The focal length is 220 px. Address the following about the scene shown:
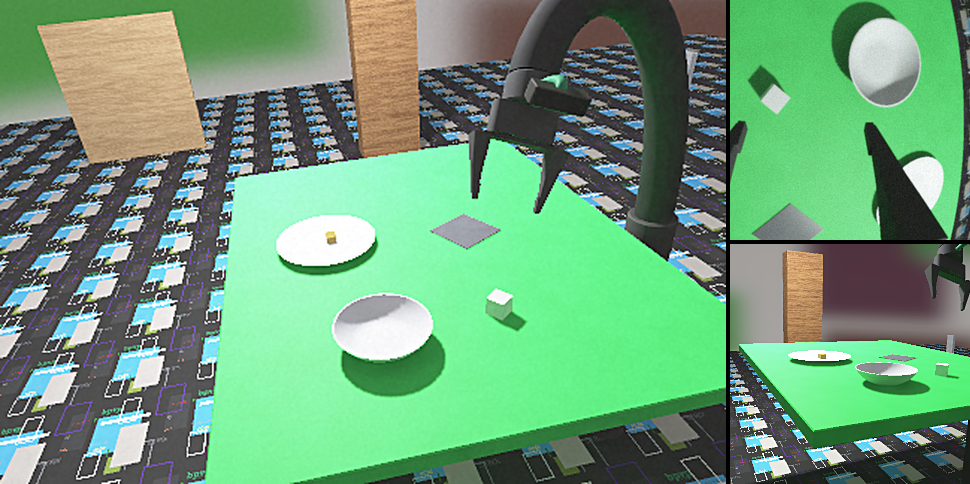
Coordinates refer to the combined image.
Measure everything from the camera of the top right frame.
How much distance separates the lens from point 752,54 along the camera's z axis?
0.294 m

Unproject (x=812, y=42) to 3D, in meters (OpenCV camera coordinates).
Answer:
(-0.057, -0.123, 0.330)

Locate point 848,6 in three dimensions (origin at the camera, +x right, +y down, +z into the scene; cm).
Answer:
(0.2, -19.4, 34.3)

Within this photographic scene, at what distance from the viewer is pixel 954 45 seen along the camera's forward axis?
47.9 centimetres

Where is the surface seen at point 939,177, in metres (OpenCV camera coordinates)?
(0.230, 0.148, 0.525)

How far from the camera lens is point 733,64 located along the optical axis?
11.18 inches

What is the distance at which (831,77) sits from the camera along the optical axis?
357 millimetres

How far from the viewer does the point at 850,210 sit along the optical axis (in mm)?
438

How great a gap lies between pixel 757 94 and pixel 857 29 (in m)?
0.201

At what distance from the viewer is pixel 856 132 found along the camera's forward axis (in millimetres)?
401

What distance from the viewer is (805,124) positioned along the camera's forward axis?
1.164 ft

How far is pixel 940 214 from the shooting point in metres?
0.603

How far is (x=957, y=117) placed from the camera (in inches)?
20.85
